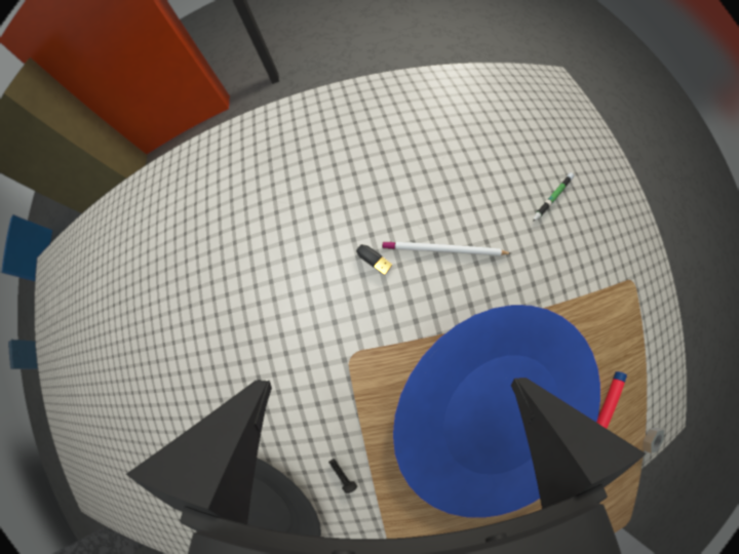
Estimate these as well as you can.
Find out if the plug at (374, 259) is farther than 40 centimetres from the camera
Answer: nope
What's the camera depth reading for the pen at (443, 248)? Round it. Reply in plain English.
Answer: It's roughly 26 centimetres from the lens.
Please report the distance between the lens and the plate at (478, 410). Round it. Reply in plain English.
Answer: Roughly 23 centimetres.
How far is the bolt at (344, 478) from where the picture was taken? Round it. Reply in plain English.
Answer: Close to 22 centimetres.
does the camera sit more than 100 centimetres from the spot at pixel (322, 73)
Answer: yep
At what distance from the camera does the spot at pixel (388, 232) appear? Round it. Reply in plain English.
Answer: Roughly 27 centimetres from the viewpoint.
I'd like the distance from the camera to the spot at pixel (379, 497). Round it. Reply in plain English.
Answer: Estimated at 22 centimetres.
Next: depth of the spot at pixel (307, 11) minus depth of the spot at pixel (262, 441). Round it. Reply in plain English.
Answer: The gap is 131 centimetres.
